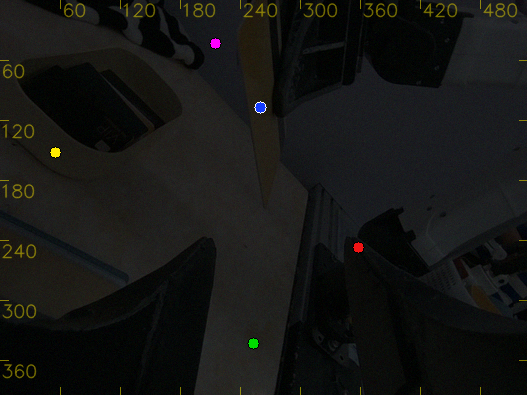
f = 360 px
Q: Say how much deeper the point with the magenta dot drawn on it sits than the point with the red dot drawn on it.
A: 548 millimeters
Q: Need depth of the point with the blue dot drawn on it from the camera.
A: 138 millimeters
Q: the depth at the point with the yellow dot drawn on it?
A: 275 millimeters
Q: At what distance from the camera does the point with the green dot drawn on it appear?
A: 346 millimeters
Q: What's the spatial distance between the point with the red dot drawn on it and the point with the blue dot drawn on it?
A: 64 millimeters
